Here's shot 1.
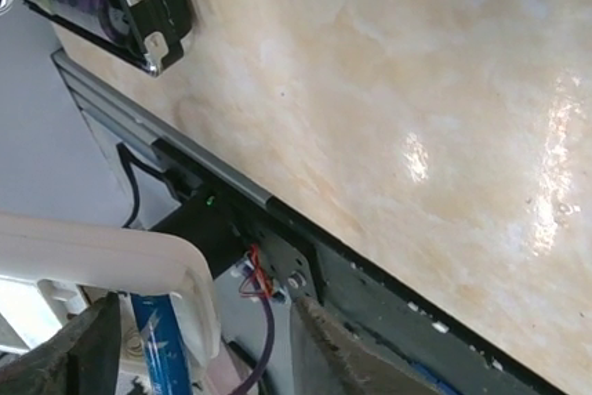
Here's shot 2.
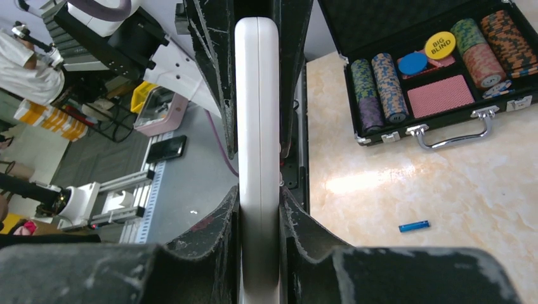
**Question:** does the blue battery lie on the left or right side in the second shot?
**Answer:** right

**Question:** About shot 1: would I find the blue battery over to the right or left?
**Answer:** left

